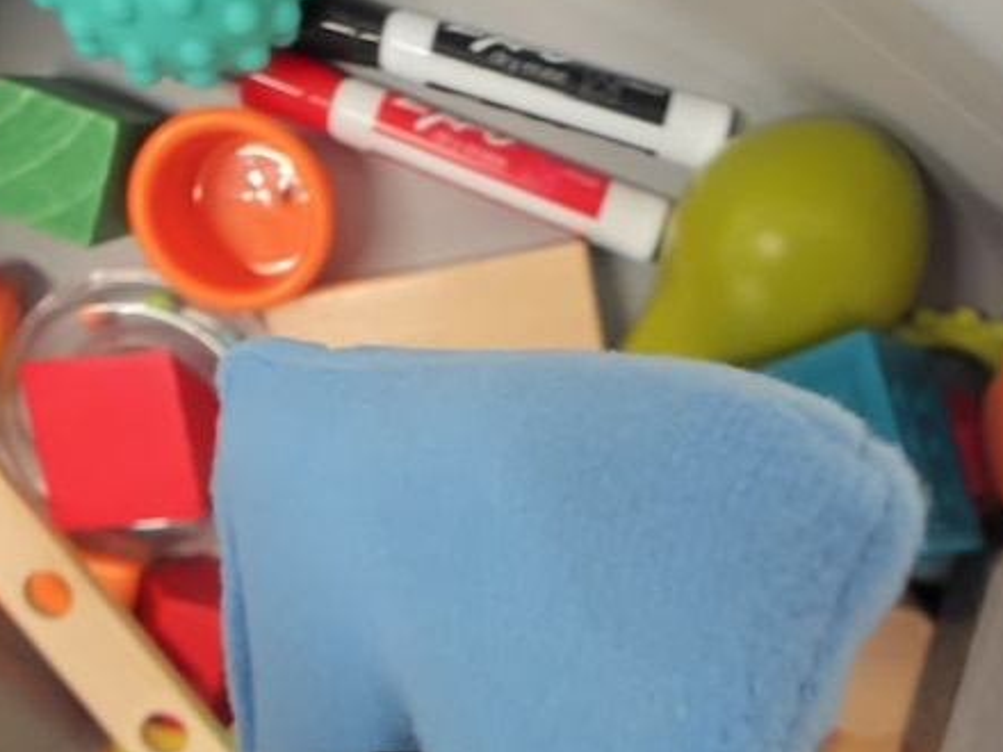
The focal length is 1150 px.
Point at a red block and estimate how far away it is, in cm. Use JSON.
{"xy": [121, 422], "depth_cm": 31.0}
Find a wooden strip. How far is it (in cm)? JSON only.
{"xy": [90, 641], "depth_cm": 32.2}
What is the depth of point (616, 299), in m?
0.336
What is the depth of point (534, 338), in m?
0.323
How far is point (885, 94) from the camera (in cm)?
27.3
